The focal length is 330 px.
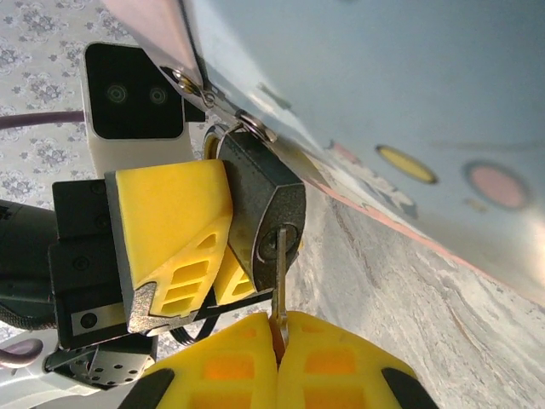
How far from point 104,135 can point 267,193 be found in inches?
4.46

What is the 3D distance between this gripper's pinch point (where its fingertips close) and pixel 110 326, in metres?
0.084

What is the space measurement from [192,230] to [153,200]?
0.047 feet

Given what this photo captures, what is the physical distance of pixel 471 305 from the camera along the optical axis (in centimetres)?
15.8

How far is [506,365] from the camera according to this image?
5.50 inches

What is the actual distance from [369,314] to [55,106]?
2.118 feet

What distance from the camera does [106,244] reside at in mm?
139

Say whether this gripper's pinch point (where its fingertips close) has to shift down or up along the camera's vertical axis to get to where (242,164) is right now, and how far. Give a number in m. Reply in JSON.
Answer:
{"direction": "up", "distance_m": 0.045}

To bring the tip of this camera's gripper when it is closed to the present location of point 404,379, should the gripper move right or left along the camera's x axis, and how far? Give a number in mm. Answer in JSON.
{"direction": "right", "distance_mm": 22}

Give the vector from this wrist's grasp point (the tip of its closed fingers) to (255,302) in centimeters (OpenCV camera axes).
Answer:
(-0.9, 1.1, 6.4)

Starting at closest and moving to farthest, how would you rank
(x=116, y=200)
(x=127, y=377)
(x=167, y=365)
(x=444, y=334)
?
(x=167, y=365), (x=116, y=200), (x=444, y=334), (x=127, y=377)

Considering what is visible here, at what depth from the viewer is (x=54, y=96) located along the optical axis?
1.982ft

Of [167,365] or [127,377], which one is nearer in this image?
[167,365]

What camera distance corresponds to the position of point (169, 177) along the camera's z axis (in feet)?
0.290

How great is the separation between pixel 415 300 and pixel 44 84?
2.287 ft

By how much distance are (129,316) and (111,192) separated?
4.0 cm

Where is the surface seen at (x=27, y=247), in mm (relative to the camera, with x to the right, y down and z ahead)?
(-137, 24, 183)

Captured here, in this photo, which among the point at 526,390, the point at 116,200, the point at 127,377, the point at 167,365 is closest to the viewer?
the point at 167,365

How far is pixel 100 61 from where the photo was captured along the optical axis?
0.143 m

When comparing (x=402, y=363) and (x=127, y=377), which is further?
(x=127, y=377)

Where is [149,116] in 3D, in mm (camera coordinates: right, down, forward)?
(-59, -42, 158)

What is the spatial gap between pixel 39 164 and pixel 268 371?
71.4 centimetres

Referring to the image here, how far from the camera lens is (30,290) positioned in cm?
18.5

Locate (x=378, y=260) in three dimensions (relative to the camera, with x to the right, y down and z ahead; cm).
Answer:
(7.9, 4.1, 24.9)

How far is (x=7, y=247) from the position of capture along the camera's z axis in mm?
179

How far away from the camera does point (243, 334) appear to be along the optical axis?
78mm

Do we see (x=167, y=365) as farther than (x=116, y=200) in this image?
No
